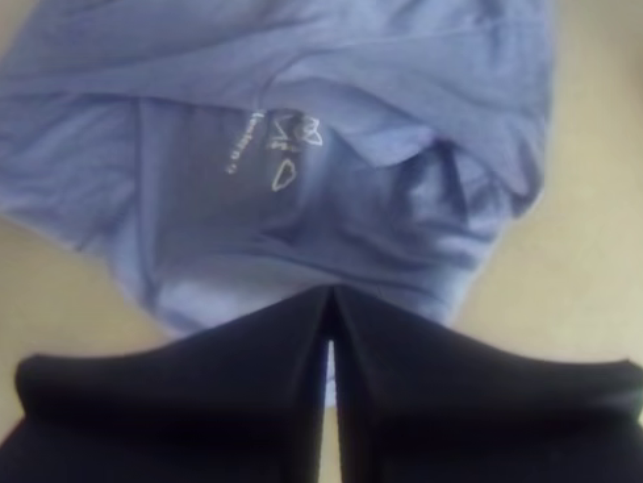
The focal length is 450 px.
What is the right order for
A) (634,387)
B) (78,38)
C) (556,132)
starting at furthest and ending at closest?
1. (78,38)
2. (556,132)
3. (634,387)

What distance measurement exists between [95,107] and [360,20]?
9.75 inches

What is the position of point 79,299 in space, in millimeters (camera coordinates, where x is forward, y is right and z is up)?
(301, -179, -48)

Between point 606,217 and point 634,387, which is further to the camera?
point 606,217

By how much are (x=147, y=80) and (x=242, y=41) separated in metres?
0.092

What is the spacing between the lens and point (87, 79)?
36.3 cm

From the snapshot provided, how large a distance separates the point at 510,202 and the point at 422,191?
5.1cm

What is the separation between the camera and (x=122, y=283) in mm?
290

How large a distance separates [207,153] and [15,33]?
451 millimetres

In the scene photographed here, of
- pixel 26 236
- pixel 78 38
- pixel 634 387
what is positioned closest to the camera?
pixel 634 387

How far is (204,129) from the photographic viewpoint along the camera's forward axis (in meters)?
0.315

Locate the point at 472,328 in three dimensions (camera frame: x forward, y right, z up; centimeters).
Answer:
(23.1, 8.0, -4.8)

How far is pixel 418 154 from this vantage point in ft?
0.843

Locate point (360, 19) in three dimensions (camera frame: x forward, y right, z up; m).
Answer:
(0.287, 0.027, 0.154)

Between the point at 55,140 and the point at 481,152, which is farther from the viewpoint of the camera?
the point at 55,140

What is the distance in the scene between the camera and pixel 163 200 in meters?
0.300

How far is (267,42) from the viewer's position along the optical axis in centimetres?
29.5

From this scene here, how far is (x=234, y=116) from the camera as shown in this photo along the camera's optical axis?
1.023 feet

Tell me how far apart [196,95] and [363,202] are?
0.509 feet

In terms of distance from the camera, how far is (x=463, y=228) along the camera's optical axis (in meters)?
0.235

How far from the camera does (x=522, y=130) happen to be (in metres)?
0.231

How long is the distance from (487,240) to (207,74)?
0.747ft

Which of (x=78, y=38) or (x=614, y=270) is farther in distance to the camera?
(x=78, y=38)
